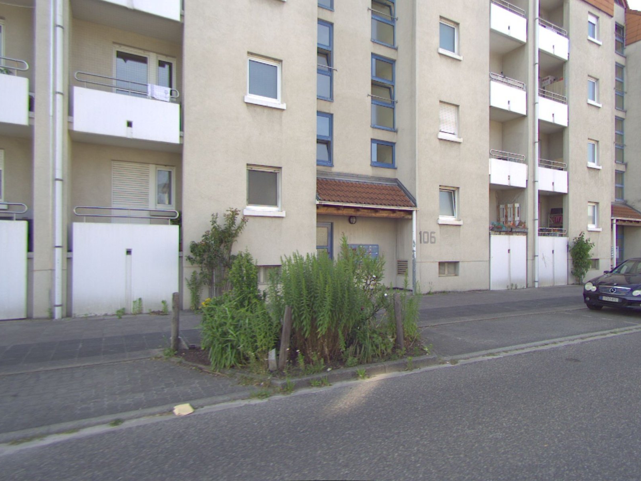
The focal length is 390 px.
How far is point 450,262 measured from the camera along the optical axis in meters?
13.7

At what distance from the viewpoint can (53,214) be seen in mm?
8132

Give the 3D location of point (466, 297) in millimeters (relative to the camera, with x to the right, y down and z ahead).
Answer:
(4441, 1649, 11802)

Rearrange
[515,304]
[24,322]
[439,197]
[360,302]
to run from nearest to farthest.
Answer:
[360,302] < [24,322] < [515,304] < [439,197]

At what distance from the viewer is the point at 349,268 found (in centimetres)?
530

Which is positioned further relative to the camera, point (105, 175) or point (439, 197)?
point (439, 197)

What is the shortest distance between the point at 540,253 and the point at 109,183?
50.9ft

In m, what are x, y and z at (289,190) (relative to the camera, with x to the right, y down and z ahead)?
(-0.82, -1.29, 10.67)

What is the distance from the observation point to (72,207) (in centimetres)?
837

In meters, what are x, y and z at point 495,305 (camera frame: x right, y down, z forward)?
(4.64, 1.65, 10.29)

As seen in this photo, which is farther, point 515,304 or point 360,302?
point 515,304

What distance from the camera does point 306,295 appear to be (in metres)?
5.03

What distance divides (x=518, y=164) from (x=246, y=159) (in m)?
11.0

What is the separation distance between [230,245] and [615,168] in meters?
21.7

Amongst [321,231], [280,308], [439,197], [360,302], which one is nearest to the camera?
[280,308]

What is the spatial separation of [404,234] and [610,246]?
12289mm

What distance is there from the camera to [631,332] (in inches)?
282

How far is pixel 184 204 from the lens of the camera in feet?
30.8

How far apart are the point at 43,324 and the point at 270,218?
525 centimetres

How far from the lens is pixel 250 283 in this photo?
5.90m

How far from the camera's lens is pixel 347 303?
5.16m

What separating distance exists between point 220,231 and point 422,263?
6.68 m

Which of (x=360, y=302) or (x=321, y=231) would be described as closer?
(x=360, y=302)
